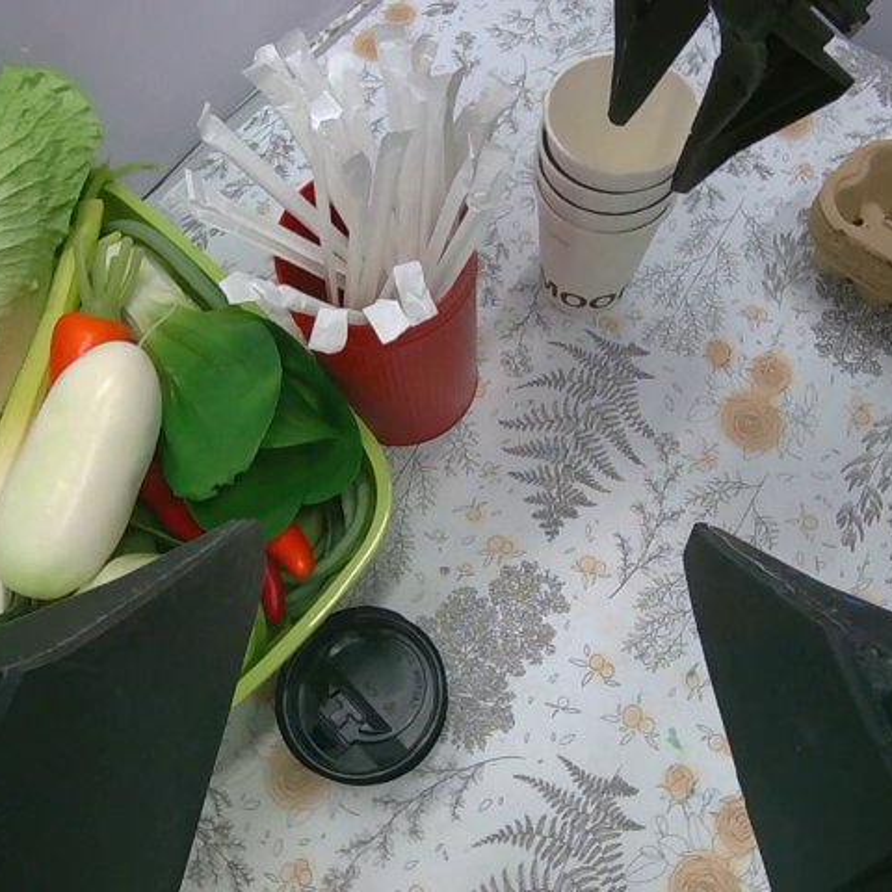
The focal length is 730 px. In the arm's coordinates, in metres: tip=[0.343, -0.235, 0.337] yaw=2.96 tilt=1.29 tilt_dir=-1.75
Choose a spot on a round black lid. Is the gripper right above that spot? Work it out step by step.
Round black lid: pixel (361, 692)
Where the gripper would land: (474, 692)
Gap right in the picture: about -0.064 m
Gap up in the picture: about -0.003 m
Picture right, in the arm's axes = (cos(yaw), sin(yaw)) = (cos(2.96), sin(2.96)) = (-0.984, 0.181)
Picture up, in the arm's axes = (-sin(yaw), cos(yaw)) = (-0.181, -0.984)
Move = gap right * picture right + gap up * picture up = -0.064 * (-0.984, 0.181) + (-0.003) * (-0.181, -0.984) = (0.064, -0.009) m
New position = tip + move = (0.343, -0.235) + (0.064, -0.009) = (0.407, -0.244) m
Distance to move = sqrt(0.064^2 + (-0.009)^2) = 0.065 m
Lined up (within 0.02 m)? 0.065 >= 0.02, so no
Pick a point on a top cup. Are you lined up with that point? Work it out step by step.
Top cup: pixel (580, 93)
Where the gripper would land: (474, 692)
Gap right in the picture: about 0.055 m
Gap up in the picture: about 0.309 m
Picture right, in the arm's axes = (cos(yaw), sin(yaw)) = (cos(2.96), sin(2.96)) = (-0.984, 0.181)
Picture up, in the arm's axes = (-sin(yaw), cos(yaw)) = (-0.181, -0.984)
Move = gap right * picture right + gap up * picture up = 0.055 * (-0.984, 0.181) + 0.309 * (-0.181, -0.984) = (-0.110, -0.294) m
New position = tip + move = (0.343, -0.235) + (-0.110, -0.294) = (0.233, -0.529) m
Distance to move = sqrt((-0.110)^2 + (-0.294)^2) = 0.314 m
Lined up (within 0.02 m)? 0.314 >= 0.02, so no
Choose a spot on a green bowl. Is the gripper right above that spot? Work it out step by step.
Green bowl: pixel (121, 205)
Where the gripper would land: (474, 692)
Gap right in the picture: about -0.234 m
Gap up in the picture: about 0.291 m
Picture right, in the arm's axes = (cos(yaw), sin(yaw)) = (cos(2.96), sin(2.96)) = (-0.984, 0.181)
Picture up, in the arm's axes = (-sin(yaw), cos(yaw)) = (-0.181, -0.984)
Move = gap right * picture right + gap up * picture up = -0.234 * (-0.984, 0.181) + 0.291 * (-0.181, -0.984) = (0.178, -0.329) m
New position = tip + move = (0.343, -0.235) + (0.178, -0.329) = (0.521, -0.564) m
Distance to move = sqrt(0.178^2 + (-0.329)^2) = 0.374 m
Lined up (within 0.02 m)? 0.374 >= 0.02, so no
